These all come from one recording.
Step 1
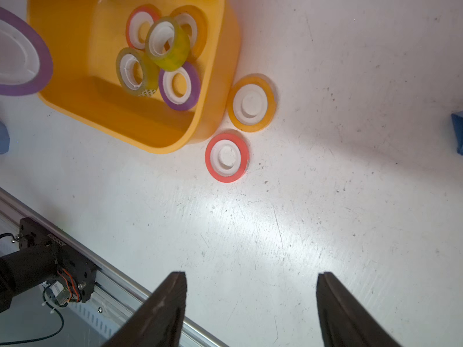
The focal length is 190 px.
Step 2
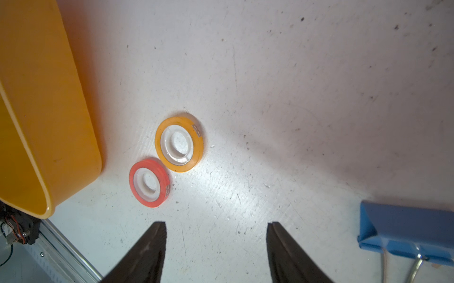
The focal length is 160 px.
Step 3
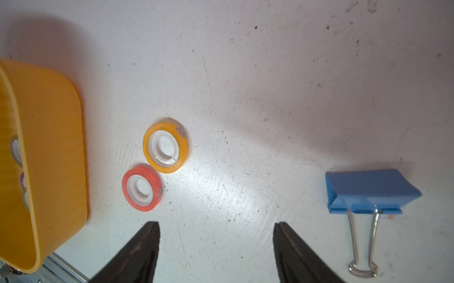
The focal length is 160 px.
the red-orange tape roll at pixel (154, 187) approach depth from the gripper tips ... 8.5 cm
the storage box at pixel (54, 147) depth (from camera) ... 18.0 cm
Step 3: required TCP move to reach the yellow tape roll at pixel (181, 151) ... left: 4.5 cm, up: 0.1 cm, forward: 8.7 cm
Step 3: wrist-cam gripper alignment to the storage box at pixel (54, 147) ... left: 19.1 cm, up: 0.2 cm
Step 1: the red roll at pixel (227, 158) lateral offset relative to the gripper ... left: 3.8 cm
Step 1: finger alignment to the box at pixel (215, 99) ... left: 4.3 cm, up: 6.3 cm
